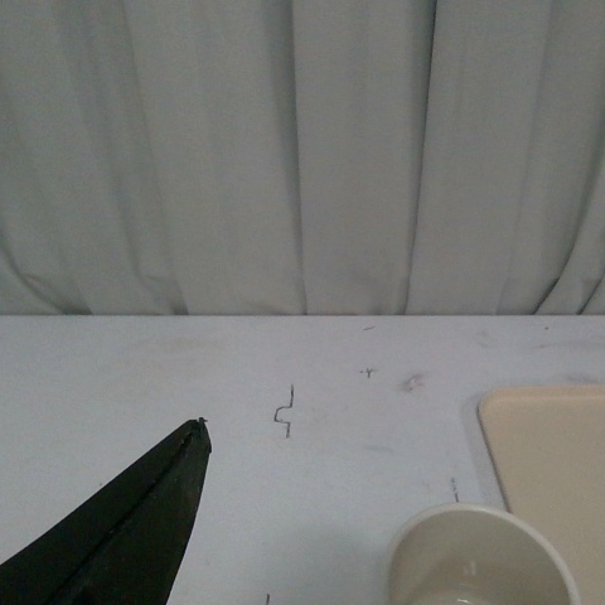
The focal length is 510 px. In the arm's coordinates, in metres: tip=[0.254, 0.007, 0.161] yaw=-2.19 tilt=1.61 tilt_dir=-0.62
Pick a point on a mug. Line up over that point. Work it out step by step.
Mug: pixel (479, 561)
Going straight down, the gripper lands: below the picture
Error right in the picture ≈ 0.071 m
Error up in the picture ≈ 0.114 m
Picture right, in the arm's axes = (cos(yaw), sin(yaw)) = (cos(-2.19), sin(-2.19)) = (-0.580, -0.814)
Picture up, in the arm's axes = (-sin(yaw), cos(yaw)) = (0.814, -0.580)
Move = error right * picture right + error up * picture up = 0.071 * (-0.580, -0.814) + 0.114 * (0.814, -0.580) = (0.052, -0.124) m
Target = tip + move = (0.254, 0.007) + (0.052, -0.124) = (0.306, -0.117) m
Length of the move = sqrt(0.052^2 + (-0.124)^2) = 0.134 m
Lined up before the move (within 0.02 m)? 0.134 >= 0.02, so no
